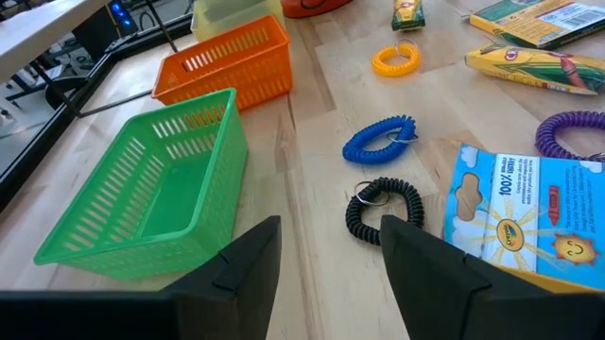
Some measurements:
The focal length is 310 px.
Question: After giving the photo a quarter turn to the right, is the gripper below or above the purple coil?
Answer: above

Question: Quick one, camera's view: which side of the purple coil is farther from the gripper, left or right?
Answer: right

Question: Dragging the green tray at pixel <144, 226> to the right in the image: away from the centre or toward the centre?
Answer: toward the centre

